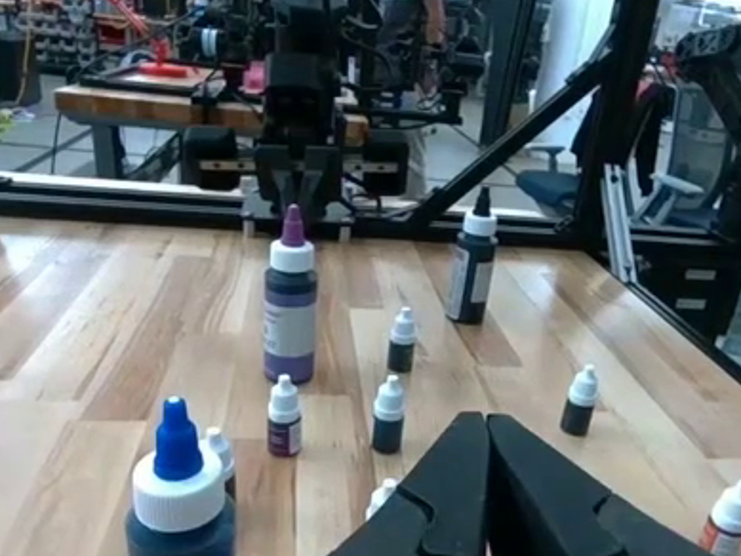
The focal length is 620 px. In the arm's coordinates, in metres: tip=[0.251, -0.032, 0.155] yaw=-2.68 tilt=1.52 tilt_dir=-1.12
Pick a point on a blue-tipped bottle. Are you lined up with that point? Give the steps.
Blue-tipped bottle: pixel (180, 516)
Where the gripper would land if it went straight down: below the image
Gap right in the image ≈ -0.084 m
Gap up in the image ≈ 0.061 m
Image right, in the arm's axes = (cos(yaw), sin(yaw)) = (cos(-2.68), sin(-2.68)) = (-0.895, -0.445)
Image up, in the arm's axes = (-sin(yaw), cos(yaw)) = (0.445, -0.895)
Move = gap right · image right + gap up · image up = -0.084 · (-0.895, -0.445) + 0.061 · (0.445, -0.895) = (0.102, -0.017) m
Target = tip + move = (0.251, -0.032) + (0.102, -0.017) = (0.353, -0.049) m
Length of the move = √(0.102² + (-0.017)²) = 0.103 m
Lined up (within 0.02 m)? 0.103 ≥ 0.02, so no
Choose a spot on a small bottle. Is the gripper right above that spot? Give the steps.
Small bottle: pixel (477, 237)
Where the gripper would land if it went straight down: below the image
Gap right in the image ≈ 0.027 m
Gap up in the image ≈ 0.416 m
Image right, in the arm's axes = (cos(yaw), sin(yaw)) = (cos(-2.68), sin(-2.68)) = (-0.895, -0.445)
Image up, in the arm's axes = (-sin(yaw), cos(yaw)) = (0.445, -0.895)
Move = gap right · image right + gap up · image up = 0.027 · (-0.895, -0.445) + 0.416 · (0.445, -0.895) = (0.161, -0.384) m
Target = tip + move = (0.251, -0.032) + (0.161, -0.384) = (0.412, -0.416) m
Length of the move = √(0.161² + (-0.384)²) = 0.416 m
Lined up (within 0.02 m)? 0.416 ≥ 0.02, so no
